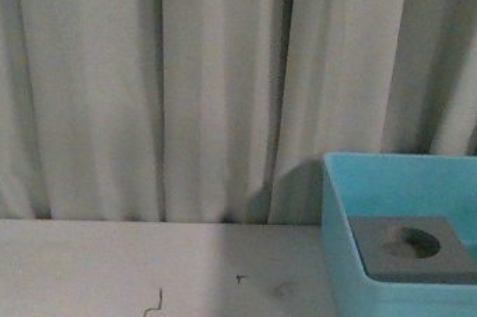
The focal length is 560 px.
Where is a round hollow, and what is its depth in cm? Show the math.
Location: (406, 242)
Endpoints: (385, 240), (440, 245)
Size in pixels = √((440 - 385)² + (245 - 240)²) = 55 px
True size ≈ 4.5 cm
Distance from the camera = focal length · true size / size in pixels = 560 · 4.5 / 55 = 45.8 cm
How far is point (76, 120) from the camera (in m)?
0.576
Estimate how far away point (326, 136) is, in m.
0.579
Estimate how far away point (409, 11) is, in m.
0.524
